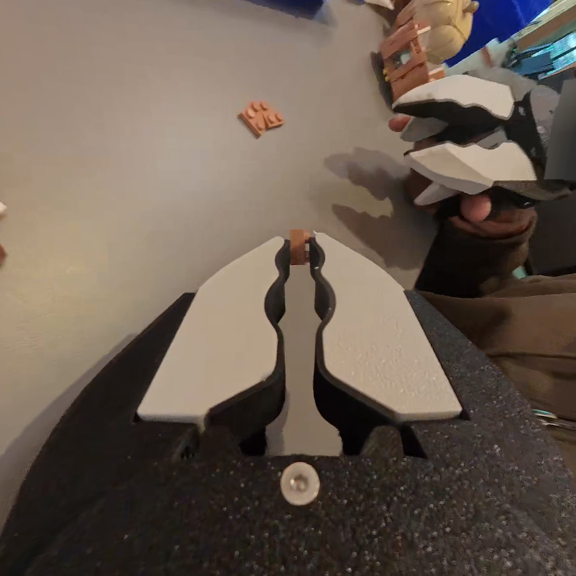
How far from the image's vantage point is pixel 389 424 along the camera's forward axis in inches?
2.54

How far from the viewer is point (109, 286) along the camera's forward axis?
0.119 meters

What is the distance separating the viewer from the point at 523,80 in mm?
208

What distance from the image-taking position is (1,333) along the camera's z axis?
98mm

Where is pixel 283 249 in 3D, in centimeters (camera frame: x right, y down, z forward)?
(-0.1, -1.4, 11.5)

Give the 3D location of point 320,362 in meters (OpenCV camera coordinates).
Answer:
(0.008, 0.016, 0.075)

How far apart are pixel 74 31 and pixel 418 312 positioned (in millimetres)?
165

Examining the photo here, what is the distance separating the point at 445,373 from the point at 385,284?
33mm

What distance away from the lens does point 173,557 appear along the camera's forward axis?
46 mm

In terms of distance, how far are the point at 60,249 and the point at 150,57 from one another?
99mm

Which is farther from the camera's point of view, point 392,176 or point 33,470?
point 392,176

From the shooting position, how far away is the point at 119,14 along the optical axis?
0.138 m

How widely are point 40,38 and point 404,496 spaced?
175 millimetres

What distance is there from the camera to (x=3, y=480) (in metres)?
0.095

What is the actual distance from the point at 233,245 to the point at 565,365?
23.1 cm

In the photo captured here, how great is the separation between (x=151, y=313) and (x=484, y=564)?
0.380 feet

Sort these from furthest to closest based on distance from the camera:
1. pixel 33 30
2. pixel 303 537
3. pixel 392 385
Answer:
pixel 33 30 > pixel 392 385 > pixel 303 537

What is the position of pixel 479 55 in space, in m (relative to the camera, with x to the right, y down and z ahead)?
(0.776, -0.938, 1.190)

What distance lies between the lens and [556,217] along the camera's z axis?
0.695 m

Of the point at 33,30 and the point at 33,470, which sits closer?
the point at 33,470

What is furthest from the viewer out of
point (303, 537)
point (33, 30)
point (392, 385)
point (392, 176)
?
point (392, 176)

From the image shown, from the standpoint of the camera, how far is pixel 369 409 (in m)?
0.067

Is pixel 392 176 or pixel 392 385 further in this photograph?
pixel 392 176
